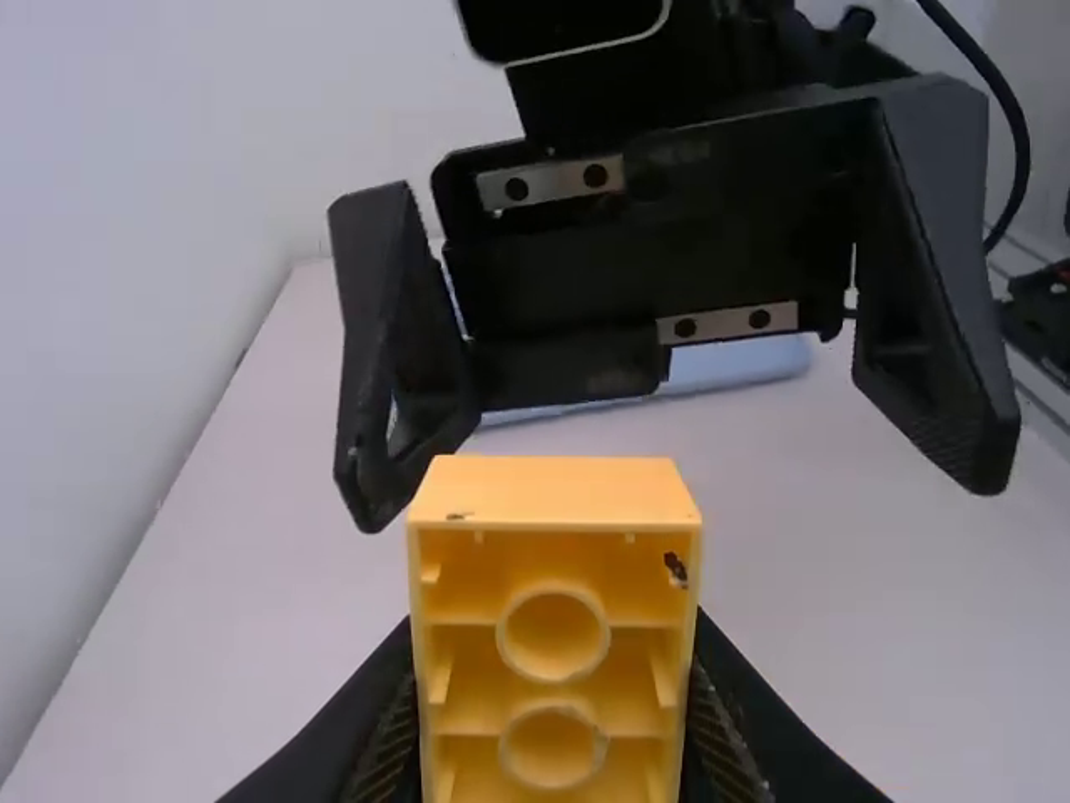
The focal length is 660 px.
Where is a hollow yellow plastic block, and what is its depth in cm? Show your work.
Pixel: (555, 564)
Edge pixels: (413, 629), (692, 629)
Span in pixels = 692 - 413 = 279 px
True span ≈ 2.9 cm
Distance = focal length × true span / span in pixels = 660 × 2.9 / 279 = 6.9 cm
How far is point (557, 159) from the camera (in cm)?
15.4
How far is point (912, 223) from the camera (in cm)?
11.2
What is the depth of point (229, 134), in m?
0.803
